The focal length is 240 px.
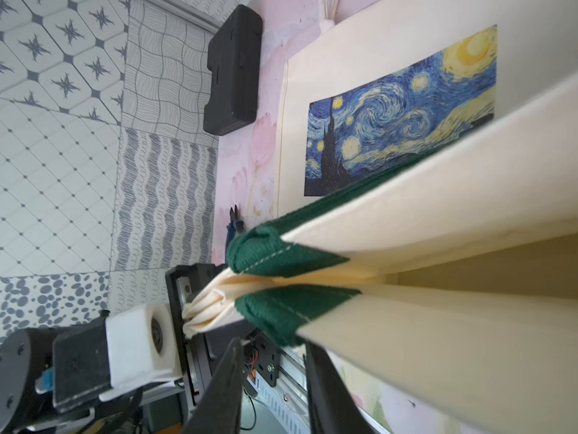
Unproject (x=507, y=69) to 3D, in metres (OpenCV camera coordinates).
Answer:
(0.192, -0.121, 0.227)

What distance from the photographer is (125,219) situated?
2.007ft

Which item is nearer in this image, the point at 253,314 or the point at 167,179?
the point at 253,314

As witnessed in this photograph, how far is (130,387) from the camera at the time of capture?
0.363 ft

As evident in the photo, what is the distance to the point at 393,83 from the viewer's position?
11.97 inches

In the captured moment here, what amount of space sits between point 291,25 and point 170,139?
42.4 cm

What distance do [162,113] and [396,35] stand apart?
1.972 feet

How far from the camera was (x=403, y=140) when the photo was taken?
0.956 feet

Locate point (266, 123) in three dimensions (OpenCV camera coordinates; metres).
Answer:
(-0.050, -0.189, 0.523)

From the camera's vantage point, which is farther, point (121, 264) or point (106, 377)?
point (121, 264)

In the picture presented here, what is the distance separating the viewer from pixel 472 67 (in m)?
0.243

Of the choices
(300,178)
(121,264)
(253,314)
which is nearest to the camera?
(253,314)

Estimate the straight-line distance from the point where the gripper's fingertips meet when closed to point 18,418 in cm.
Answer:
18.0

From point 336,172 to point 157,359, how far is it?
11.81 inches

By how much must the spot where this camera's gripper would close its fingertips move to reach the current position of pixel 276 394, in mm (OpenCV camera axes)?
(-18, 259, 362)

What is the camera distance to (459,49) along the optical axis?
251 mm

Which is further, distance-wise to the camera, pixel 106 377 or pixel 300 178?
pixel 300 178

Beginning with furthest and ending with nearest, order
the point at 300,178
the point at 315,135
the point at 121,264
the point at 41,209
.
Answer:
the point at 121,264 > the point at 41,209 > the point at 300,178 > the point at 315,135

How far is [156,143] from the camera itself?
64.6 cm

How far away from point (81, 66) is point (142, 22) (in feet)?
0.633

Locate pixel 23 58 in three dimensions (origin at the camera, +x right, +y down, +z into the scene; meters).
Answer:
(-0.566, -0.315, 0.469)

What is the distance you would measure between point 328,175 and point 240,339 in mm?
300

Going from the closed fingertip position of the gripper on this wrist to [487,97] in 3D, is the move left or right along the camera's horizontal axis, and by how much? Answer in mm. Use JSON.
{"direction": "right", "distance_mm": 188}

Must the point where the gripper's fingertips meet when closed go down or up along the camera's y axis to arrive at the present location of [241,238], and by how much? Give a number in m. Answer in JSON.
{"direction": "up", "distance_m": 0.041}

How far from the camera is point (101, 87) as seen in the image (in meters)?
0.558

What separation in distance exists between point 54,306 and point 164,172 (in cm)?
39.4

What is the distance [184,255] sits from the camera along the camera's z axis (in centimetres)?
72.3
